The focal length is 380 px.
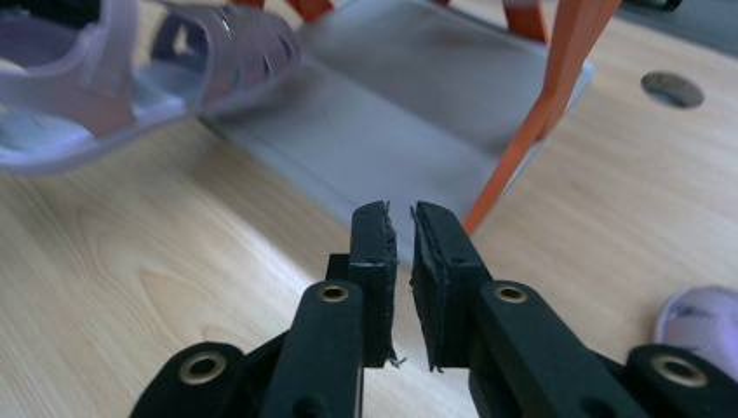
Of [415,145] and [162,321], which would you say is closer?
[162,321]

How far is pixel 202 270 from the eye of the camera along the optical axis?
224mm

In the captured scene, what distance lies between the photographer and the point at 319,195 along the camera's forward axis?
0.800 ft

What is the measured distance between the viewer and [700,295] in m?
0.190

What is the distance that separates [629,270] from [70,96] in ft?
1.027

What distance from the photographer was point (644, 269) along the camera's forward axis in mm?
227

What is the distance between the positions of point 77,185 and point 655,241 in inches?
15.19

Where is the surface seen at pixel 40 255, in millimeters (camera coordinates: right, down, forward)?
(-200, 29, 230)

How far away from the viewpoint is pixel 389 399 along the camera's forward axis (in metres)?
0.186

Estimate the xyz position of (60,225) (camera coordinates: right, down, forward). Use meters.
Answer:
(-0.199, 0.011, 0.242)

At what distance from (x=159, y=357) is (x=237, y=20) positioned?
0.648ft

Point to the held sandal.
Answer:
[131,74]

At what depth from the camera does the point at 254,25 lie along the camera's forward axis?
0.782ft

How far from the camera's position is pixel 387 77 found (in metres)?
0.313

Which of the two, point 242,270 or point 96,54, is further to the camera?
point 242,270

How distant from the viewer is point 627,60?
34.6 centimetres

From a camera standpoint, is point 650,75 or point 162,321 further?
point 650,75

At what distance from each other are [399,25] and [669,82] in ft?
0.797
